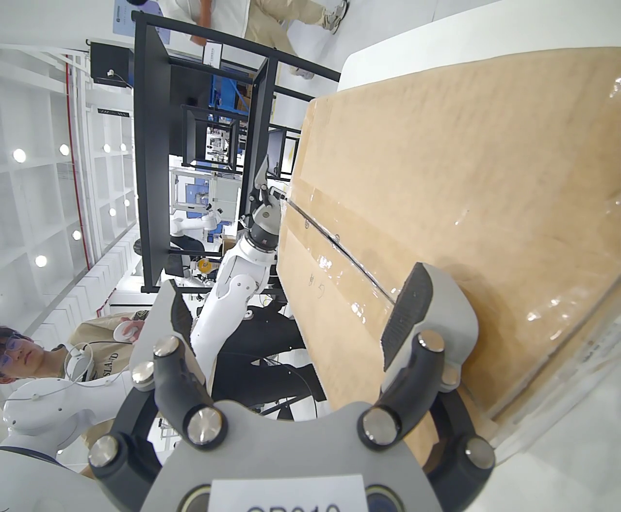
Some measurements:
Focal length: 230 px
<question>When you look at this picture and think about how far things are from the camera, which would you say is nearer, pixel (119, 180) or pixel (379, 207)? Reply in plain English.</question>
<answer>Pixel (379, 207), I think.</answer>
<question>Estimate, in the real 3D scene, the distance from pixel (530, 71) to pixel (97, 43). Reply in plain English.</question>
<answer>Roughly 474.5cm.</answer>
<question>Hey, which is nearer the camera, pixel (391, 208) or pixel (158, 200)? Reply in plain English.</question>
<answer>Pixel (391, 208) is nearer the lens.</answer>
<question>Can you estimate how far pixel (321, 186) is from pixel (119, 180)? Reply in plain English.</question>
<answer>~608.3cm</answer>
